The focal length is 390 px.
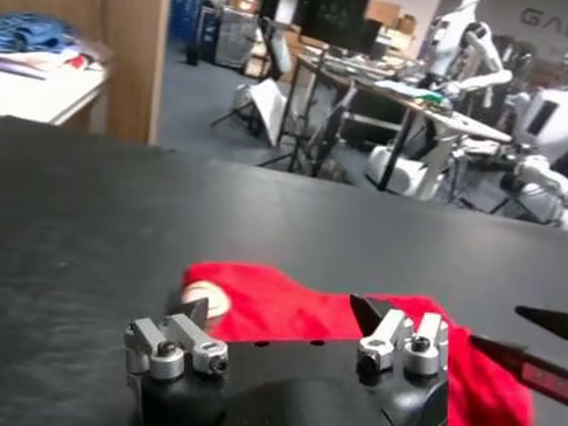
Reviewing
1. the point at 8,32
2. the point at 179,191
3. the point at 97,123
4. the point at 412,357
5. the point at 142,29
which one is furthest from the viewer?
the point at 97,123

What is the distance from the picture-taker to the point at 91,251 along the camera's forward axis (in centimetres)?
33.4

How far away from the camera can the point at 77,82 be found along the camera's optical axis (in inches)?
30.57

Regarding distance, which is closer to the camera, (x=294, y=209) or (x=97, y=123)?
(x=294, y=209)

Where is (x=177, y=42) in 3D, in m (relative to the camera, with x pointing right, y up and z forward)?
(-1.834, 2.930, 6.498)

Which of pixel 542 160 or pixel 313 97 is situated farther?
pixel 313 97

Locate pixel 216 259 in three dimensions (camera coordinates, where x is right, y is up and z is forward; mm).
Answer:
(-67, -46, 376)

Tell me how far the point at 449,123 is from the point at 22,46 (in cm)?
145.2

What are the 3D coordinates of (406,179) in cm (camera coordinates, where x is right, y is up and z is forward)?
(89.2, 24.7, 284.3)

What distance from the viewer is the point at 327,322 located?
315 millimetres

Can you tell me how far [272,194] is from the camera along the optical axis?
54.0 centimetres

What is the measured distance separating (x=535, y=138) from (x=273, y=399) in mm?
2105

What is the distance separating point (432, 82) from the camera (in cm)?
273.9

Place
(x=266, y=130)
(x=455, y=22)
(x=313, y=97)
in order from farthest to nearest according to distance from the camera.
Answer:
1. (x=266, y=130)
2. (x=455, y=22)
3. (x=313, y=97)

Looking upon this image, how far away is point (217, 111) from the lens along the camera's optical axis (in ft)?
12.15

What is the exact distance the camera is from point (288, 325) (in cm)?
29.8

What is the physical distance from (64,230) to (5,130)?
246 mm

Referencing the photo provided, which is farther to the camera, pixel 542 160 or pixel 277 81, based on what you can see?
pixel 277 81

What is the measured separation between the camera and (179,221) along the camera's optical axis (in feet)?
1.37

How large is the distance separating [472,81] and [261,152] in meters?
1.54

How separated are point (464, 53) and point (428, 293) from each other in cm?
274.6

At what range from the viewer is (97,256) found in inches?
13.04

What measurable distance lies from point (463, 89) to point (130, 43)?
2.25m
